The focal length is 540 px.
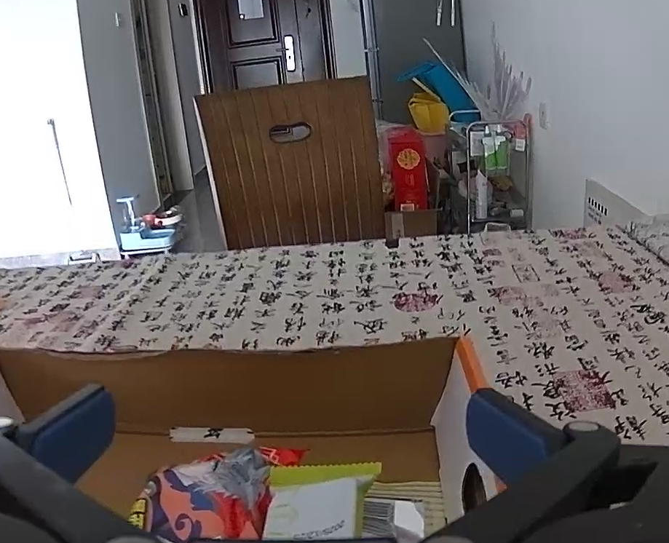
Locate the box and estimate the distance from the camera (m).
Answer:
(218, 376), 0.324 m

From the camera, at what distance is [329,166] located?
46.45 inches

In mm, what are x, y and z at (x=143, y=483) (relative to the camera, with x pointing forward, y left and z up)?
(303, 116, -132)

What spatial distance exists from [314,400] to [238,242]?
2.878 feet

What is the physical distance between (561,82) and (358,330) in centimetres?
146.5

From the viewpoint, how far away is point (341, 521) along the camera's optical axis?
208mm

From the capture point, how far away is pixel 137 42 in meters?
3.156

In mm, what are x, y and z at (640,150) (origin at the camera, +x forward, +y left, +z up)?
(1138, -744, 287)

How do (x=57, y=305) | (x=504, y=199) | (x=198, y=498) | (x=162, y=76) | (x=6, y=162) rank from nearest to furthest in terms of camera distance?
(x=198, y=498) < (x=57, y=305) < (x=504, y=199) < (x=6, y=162) < (x=162, y=76)

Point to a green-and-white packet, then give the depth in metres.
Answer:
(313, 507), 0.220 metres

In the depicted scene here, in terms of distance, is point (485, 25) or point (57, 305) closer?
point (57, 305)

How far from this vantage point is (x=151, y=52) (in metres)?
3.461

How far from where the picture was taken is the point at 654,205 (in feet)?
3.622

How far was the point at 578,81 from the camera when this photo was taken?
143.1cm

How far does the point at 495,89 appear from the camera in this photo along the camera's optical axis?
7.522 ft

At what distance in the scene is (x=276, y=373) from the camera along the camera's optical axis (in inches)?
12.61

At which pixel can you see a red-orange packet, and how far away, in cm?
[204,496], 24.3 cm

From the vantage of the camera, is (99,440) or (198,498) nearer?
(99,440)

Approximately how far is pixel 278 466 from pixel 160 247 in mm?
2611

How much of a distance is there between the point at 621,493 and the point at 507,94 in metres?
2.305
